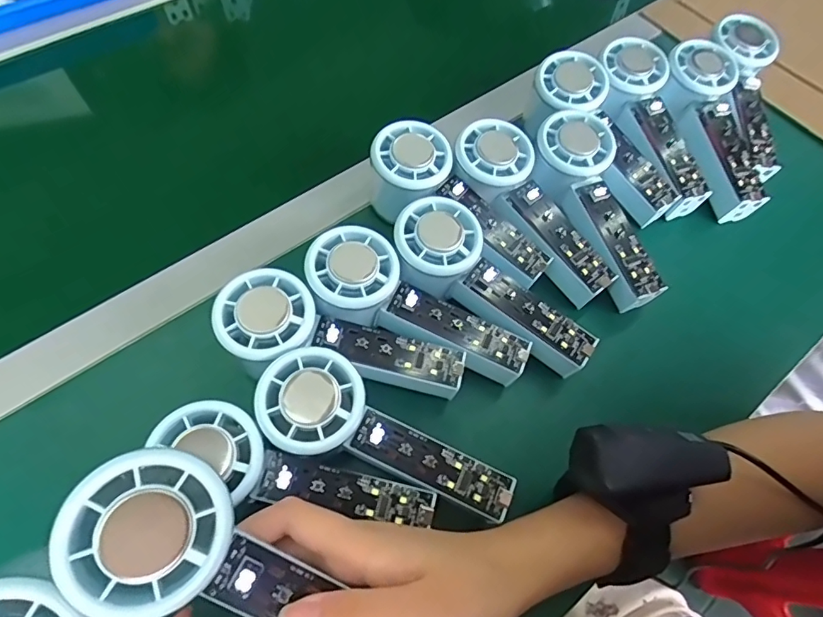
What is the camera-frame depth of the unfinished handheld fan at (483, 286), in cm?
32.9
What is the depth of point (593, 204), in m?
0.340
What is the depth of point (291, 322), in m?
0.283
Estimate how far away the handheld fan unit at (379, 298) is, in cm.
31.3
